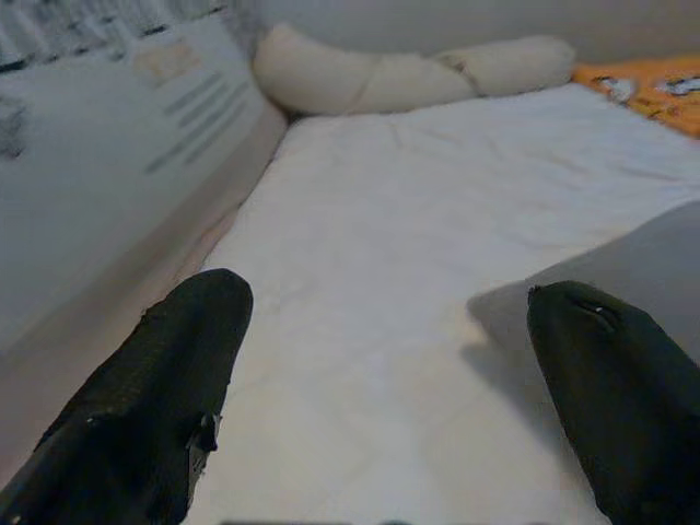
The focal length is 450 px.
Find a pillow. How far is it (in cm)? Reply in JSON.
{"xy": [504, 68], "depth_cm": 100.9}
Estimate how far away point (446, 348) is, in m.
0.404
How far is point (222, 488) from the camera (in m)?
0.315
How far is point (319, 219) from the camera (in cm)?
64.2
